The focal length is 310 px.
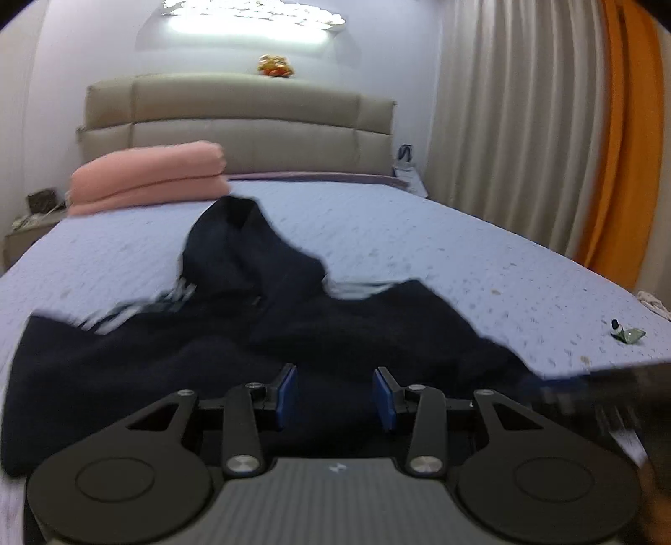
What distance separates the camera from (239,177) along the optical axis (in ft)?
4.646

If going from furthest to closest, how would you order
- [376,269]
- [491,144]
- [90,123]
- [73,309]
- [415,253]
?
[491,144]
[90,123]
[415,253]
[376,269]
[73,309]

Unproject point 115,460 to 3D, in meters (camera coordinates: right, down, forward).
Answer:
(-0.051, 0.038, 0.052)

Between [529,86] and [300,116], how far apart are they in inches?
55.11

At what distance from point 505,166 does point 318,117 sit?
1173 mm

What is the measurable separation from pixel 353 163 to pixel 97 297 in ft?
5.831

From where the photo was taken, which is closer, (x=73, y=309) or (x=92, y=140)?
(x=73, y=309)

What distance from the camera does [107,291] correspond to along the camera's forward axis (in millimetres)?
333

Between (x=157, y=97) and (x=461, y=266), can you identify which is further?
(x=157, y=97)

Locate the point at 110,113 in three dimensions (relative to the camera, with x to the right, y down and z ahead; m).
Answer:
(-1.148, -0.930, 1.093)

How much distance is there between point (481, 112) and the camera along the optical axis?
63.79 inches

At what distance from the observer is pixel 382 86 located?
188.1cm

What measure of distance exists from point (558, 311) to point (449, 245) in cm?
30.2

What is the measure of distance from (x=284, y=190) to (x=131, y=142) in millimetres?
928

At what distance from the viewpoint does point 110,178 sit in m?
0.830

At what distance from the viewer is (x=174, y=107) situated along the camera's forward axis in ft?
4.118

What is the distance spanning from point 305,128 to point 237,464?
6.110 feet

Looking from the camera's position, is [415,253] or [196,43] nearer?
[415,253]

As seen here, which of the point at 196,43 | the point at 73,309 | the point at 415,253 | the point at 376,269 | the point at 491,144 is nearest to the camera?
the point at 73,309

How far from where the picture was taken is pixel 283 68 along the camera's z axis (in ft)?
4.856

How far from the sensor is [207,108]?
4.399 ft

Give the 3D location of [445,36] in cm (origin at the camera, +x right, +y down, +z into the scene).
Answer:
(85.5, -201.7, 170.5)

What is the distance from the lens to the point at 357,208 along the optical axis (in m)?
0.922
